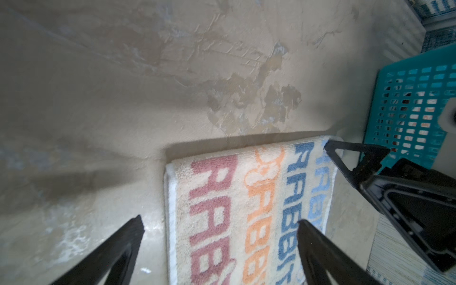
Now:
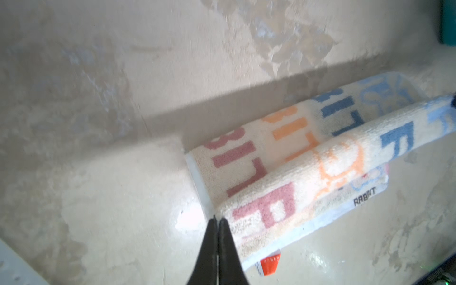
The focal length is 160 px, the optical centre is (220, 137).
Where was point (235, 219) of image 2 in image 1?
moved
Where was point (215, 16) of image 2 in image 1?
[217, 131]
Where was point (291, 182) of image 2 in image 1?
moved
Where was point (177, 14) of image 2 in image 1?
[179, 123]
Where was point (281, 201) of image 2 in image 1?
moved
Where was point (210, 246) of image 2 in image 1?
on the gripper
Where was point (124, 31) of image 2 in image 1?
[107, 132]
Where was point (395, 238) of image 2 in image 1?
out of view
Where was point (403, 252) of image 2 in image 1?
out of view
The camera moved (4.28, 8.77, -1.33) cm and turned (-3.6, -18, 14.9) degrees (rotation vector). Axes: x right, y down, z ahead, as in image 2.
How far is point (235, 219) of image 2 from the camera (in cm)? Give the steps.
In image 1: it moved, so can't triangulate
Depth by eye ≈ 9.7 cm
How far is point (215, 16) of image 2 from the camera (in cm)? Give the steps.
In image 1: (217, 131)
Lens distortion: small, but non-square pixels can throw off triangulation
Depth by eye ≈ 15.0 cm
